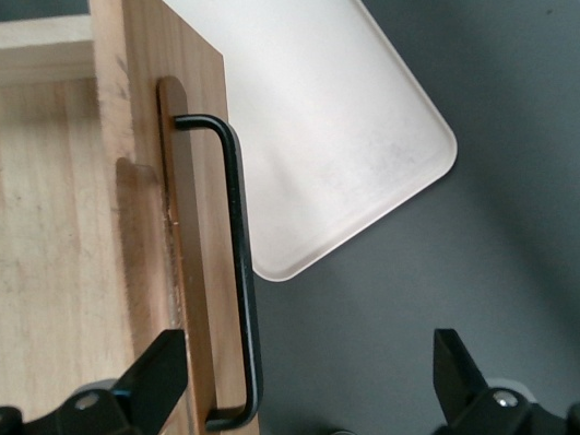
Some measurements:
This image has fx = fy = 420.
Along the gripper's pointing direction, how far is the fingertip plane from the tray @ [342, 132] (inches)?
Roughly 13.0 in
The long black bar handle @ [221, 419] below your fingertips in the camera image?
Yes
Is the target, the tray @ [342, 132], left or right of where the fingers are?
Right
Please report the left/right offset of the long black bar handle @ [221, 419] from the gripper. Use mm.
Left 41 mm
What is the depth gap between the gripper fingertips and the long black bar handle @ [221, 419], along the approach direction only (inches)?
Roughly 1.2 in
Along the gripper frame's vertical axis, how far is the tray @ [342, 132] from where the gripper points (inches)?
Up 3.1 in
